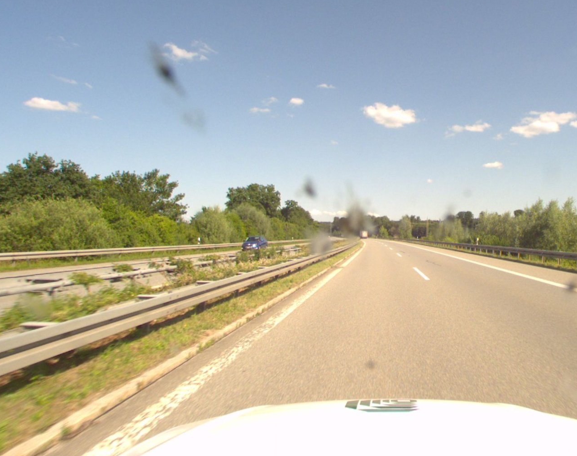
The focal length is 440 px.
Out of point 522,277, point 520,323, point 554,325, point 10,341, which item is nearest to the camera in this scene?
point 10,341

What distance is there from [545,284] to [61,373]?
1202 cm

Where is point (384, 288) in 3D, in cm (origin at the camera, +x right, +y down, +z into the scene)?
(289, 175, 1255)

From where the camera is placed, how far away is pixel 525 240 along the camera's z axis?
35769 mm

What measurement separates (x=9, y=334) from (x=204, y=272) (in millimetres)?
5316

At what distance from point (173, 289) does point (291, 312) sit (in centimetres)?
242

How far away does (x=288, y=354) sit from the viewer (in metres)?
5.85

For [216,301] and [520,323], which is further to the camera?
[216,301]

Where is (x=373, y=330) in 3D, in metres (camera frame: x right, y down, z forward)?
(1.42, 1.64, 6.96)

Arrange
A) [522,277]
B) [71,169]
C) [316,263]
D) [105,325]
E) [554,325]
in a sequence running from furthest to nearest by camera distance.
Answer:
[71,169]
[316,263]
[522,277]
[554,325]
[105,325]

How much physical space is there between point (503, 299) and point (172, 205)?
2563 inches

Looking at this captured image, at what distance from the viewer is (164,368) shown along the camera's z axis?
5.28 metres

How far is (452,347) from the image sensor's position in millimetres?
5640

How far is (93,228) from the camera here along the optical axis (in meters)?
31.2

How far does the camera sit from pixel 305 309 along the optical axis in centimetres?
942

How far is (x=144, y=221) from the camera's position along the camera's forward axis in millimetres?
43447

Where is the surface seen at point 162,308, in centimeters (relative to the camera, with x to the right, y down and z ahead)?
(-166, 111, 654)

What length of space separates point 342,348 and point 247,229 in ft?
209

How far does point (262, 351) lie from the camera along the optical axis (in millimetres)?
6171

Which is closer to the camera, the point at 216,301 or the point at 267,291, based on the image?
the point at 216,301

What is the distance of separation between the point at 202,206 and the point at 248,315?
57.8m

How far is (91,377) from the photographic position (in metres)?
4.85

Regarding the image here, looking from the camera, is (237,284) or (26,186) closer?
(237,284)
